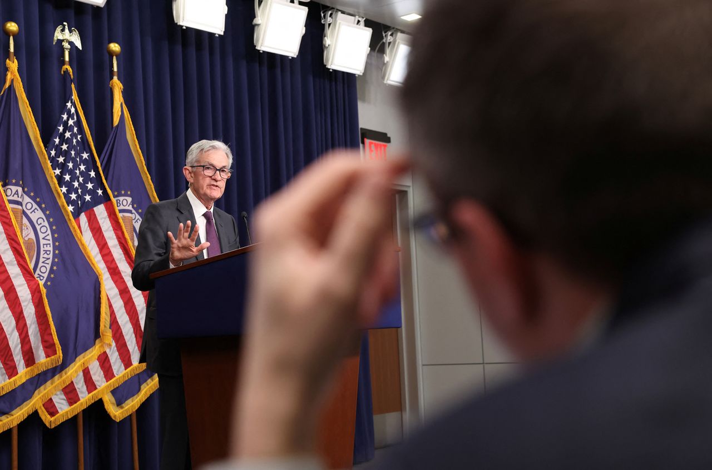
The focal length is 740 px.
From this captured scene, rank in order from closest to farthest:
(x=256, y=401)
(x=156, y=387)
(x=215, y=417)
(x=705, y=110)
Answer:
(x=705, y=110), (x=256, y=401), (x=215, y=417), (x=156, y=387)

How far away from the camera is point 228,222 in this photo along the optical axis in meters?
3.95

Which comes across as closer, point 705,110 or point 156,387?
point 705,110

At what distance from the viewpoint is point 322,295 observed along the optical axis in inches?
17.8

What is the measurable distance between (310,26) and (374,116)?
1149mm

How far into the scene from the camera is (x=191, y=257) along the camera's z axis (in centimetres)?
311

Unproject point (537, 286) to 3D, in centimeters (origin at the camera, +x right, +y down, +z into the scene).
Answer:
(11, 3, 43)

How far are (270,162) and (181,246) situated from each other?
11.0 feet

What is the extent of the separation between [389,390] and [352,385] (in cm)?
489

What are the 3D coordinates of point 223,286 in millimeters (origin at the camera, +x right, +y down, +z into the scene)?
(-449, 177, 2529)

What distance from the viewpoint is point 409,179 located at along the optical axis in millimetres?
7828

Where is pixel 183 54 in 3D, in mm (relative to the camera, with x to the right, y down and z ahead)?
(-1361, -1423, 5871)

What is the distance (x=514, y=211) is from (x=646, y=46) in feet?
0.36

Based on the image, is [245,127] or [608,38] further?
[245,127]

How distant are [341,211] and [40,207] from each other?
180 inches

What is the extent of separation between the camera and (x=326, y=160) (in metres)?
0.52

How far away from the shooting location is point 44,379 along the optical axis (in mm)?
4480

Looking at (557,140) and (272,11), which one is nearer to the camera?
(557,140)

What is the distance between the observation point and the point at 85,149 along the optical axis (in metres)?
4.93

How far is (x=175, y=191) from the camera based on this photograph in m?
5.62

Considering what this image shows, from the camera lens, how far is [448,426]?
33 centimetres

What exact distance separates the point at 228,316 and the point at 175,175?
3361 mm

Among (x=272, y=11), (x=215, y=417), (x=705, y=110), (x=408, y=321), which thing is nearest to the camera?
(x=705, y=110)
